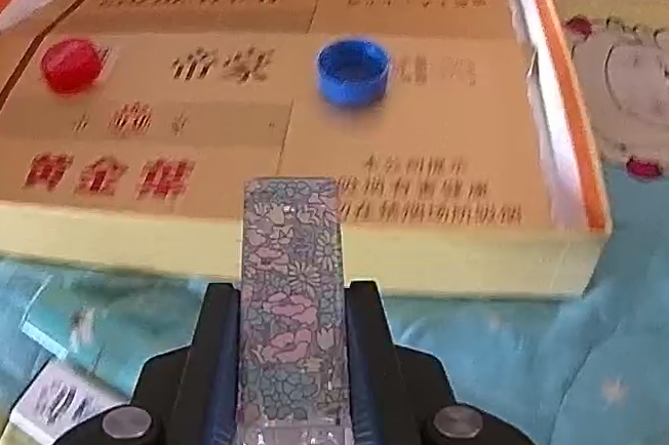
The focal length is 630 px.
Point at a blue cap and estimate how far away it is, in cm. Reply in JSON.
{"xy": [350, 67], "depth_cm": 27.7}
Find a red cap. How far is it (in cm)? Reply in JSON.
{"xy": [71, 63], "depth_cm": 28.8}
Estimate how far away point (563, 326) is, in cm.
18.1
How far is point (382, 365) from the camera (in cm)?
8.9
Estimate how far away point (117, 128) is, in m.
0.271
